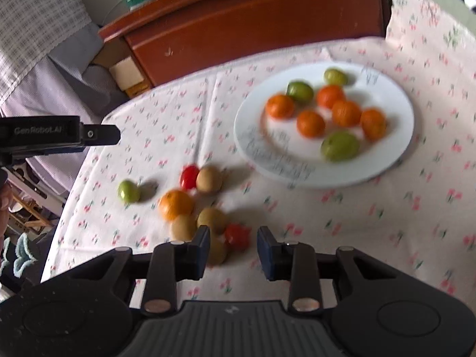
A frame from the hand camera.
camera frame: the location of the white plate @ <392, 103> relative to the red fruit @ <236, 235>, as left/right, up/down, forward/back distances? -> 17.8 cm right / 13.0 cm up / 3.3 cm forward.
Please say whether the red fruit @ <236, 235> is too wide for gripper fingers that open to 3.6 cm. Return a boolean. -> False
